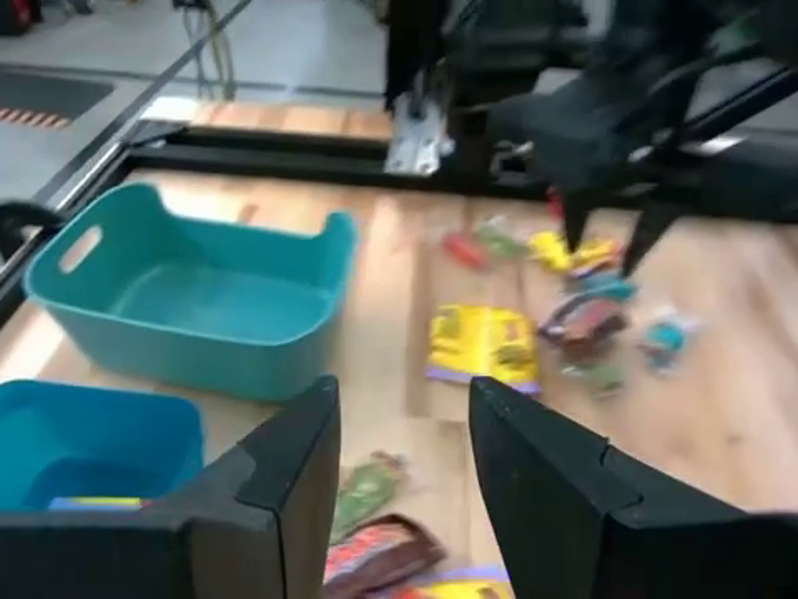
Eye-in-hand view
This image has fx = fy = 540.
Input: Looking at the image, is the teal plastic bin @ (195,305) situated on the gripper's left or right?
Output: The teal plastic bin @ (195,305)? left.
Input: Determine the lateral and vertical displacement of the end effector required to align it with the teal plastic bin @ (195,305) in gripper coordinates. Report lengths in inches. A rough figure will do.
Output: The gripper should go 6 inches left and 4 inches down.
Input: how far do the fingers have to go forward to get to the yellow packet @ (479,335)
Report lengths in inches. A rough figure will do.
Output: Looks like 11 inches.
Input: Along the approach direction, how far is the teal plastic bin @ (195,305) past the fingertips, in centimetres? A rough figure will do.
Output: 31 centimetres or so.
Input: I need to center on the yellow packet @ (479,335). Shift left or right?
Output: Right, judging by the image.
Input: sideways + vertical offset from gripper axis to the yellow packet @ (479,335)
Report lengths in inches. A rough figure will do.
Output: The alignment correction needed for the yellow packet @ (479,335) in the gripper's own frame is 3 inches right and 4 inches down.
